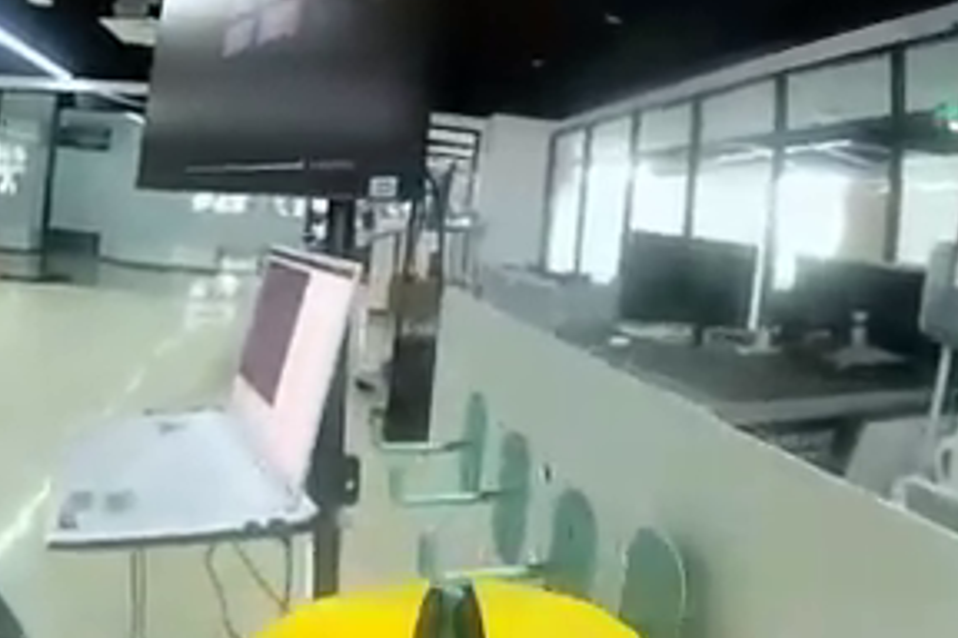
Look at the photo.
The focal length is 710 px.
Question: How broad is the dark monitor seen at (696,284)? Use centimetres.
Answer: 33.4

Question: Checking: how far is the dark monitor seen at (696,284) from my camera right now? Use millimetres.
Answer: 2709

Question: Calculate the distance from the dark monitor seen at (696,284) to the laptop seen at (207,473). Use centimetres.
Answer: 238.8

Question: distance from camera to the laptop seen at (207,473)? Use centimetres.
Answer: 70.4

